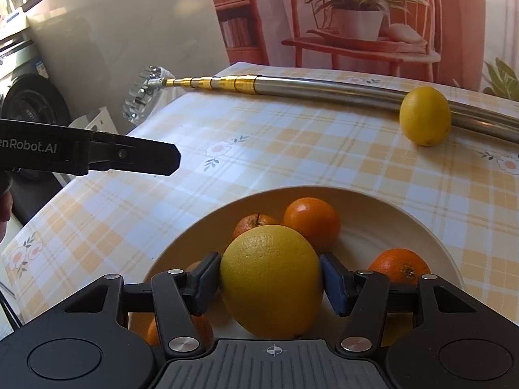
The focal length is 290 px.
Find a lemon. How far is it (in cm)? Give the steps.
Position in the image: (270, 272)
Edge pixels: (221, 288), (321, 277)
Size in pixels = √((321 - 221)² + (288 - 277)²) = 101 px
Real size ≈ 4.2 cm
Depth = focal length · real size / size in pixels = 290 · 4.2 / 101 = 12.1 cm
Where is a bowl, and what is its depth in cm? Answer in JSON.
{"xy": [374, 226], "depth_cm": 19.1}
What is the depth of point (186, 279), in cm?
10.0
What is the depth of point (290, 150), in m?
0.305
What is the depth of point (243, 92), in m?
0.443
